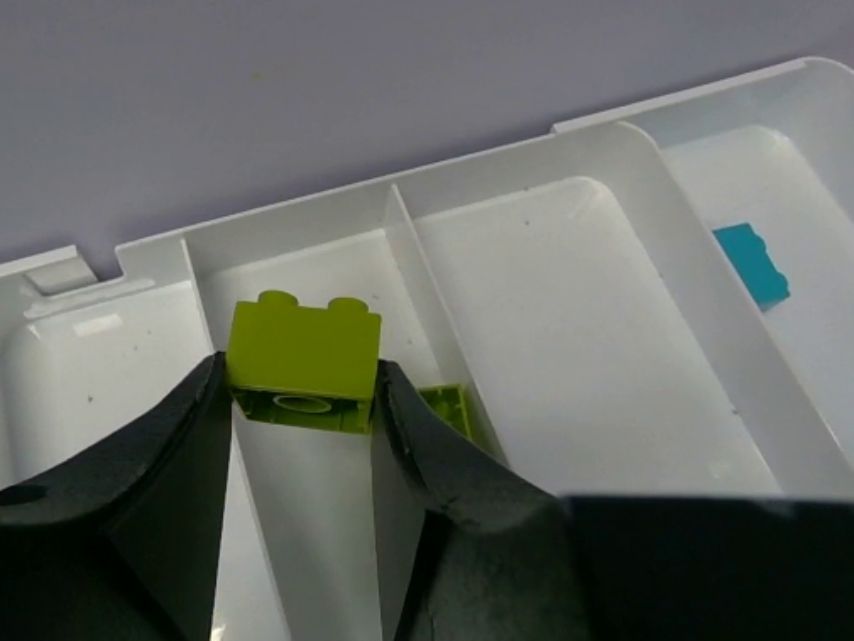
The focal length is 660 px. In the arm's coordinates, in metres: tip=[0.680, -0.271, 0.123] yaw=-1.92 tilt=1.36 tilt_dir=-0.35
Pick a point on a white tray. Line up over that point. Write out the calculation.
White tray: pixel (547, 273)
Going straight down, the gripper lands at: (303, 372)
Error right in the picture ≈ 0.095 m
Error up in the picture ≈ 0.079 m
Picture right, in the arm's axes = (cos(yaw), sin(yaw)) = (cos(-1.92), sin(-1.92)) = (-0.342, -0.940)
Picture up, in the arm's axes = (-sin(yaw), cos(yaw)) = (0.940, -0.342)
Move = error right · picture right + error up · picture up = 0.095 · (-0.342, -0.940) + 0.079 · (0.940, -0.342) = (0.042, -0.116) m
Goal = tip + move = (0.680, -0.271) + (0.042, -0.116) = (0.722, -0.387) m
Distance to move = √(0.042² + (-0.116)²) = 0.123 m
Lined up before moving (within 0.02 m)? 0.123 ≥ 0.02, so no
